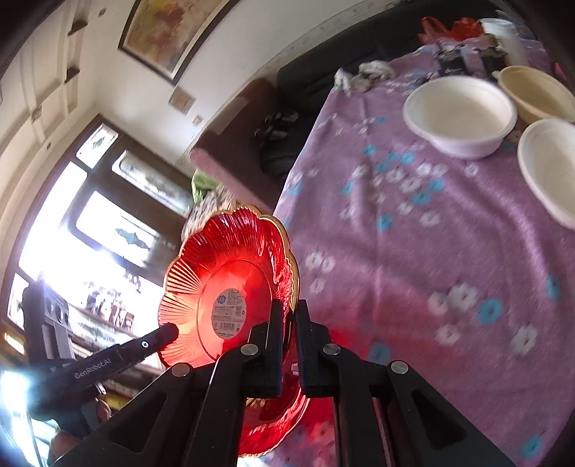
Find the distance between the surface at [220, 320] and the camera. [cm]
Around 17.9 cm.
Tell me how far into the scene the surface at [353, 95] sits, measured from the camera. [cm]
44.9 cm from the camera.
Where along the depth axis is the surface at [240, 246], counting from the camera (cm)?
Around 18.0 cm.
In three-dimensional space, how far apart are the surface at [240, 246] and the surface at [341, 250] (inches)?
I'd say 5.2 in.
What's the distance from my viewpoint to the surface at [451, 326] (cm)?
13.4 cm.
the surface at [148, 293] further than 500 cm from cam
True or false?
False.
